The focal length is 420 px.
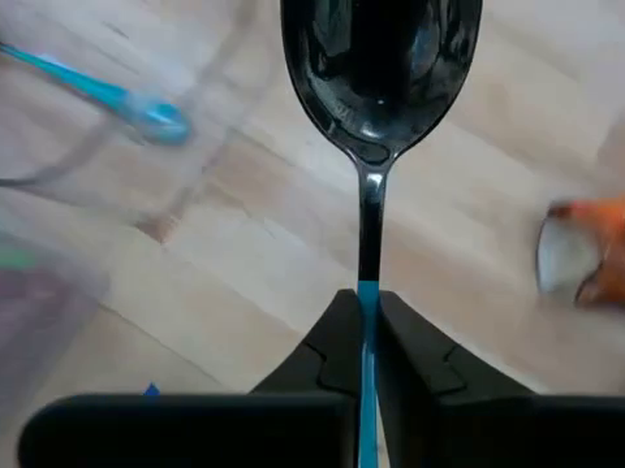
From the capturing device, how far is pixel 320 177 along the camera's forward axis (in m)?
0.25

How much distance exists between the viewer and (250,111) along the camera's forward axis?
258mm

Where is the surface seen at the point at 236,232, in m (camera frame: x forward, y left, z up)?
(0.243, 0.043, 0.001)

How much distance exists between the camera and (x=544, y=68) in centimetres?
26.2

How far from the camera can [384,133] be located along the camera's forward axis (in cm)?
9.7

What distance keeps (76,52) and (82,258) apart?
131 mm

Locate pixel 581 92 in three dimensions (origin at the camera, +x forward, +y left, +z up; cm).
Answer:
(25.9, -17.0, 8.9)

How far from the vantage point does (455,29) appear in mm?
91

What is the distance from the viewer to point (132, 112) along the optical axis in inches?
10.19

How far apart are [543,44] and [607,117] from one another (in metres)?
0.06

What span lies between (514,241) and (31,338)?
0.902 ft

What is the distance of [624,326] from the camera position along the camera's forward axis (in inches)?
9.03

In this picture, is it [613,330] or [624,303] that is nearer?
[624,303]

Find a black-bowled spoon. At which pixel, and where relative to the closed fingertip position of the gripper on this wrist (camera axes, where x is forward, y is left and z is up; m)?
(373, 78), offset (-0.015, 0.001, 0.054)

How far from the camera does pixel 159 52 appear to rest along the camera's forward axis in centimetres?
26.7

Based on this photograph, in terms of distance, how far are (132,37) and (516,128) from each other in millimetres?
247

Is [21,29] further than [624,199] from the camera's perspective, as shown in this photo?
Yes

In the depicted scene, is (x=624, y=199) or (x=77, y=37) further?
(x=77, y=37)
